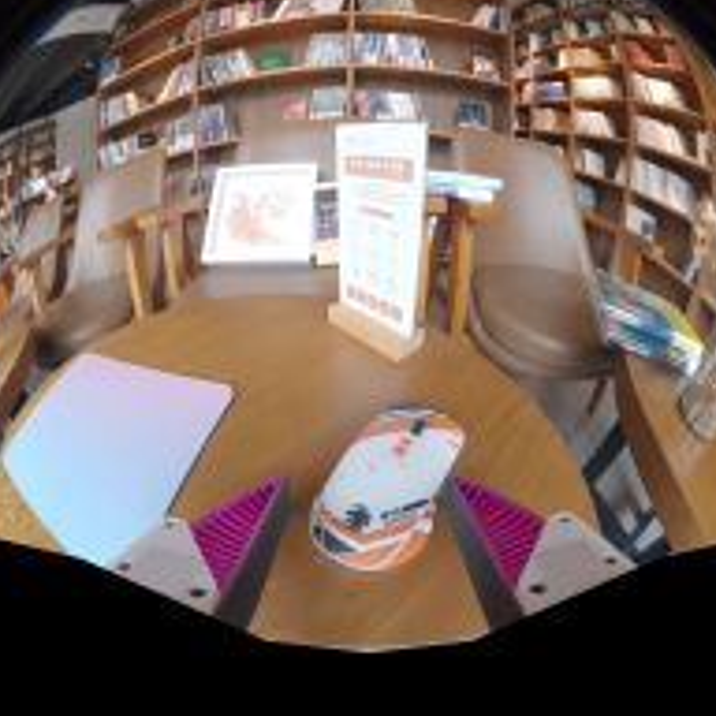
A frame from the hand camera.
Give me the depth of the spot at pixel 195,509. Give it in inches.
Roughly 7.1 inches from the viewpoint.
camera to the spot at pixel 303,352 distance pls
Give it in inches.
It's 12.5 inches away.
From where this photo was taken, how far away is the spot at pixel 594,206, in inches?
Roughly 77.3 inches.
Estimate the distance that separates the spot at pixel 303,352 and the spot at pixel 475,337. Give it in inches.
About 17.9 inches, straight-line.
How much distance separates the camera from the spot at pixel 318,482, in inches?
Approximately 8.0 inches.
